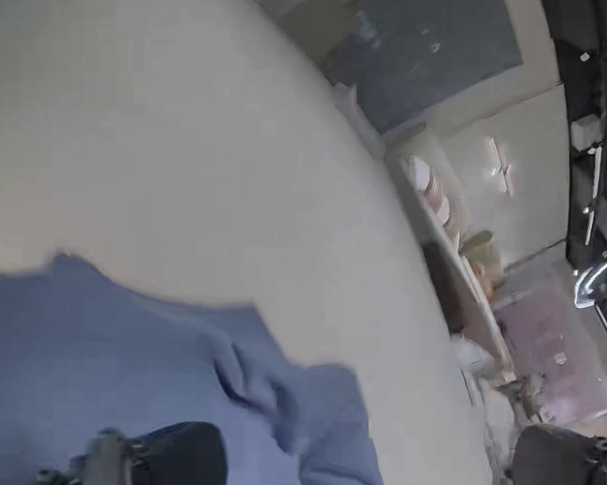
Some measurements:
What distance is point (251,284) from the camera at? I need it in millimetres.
231 millimetres

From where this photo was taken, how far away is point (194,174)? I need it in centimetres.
23.7 centimetres

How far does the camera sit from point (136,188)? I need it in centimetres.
18.2 centimetres

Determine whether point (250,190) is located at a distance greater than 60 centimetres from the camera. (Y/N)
N

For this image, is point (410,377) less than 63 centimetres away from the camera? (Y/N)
Y

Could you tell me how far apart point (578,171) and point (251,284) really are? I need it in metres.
4.963 metres

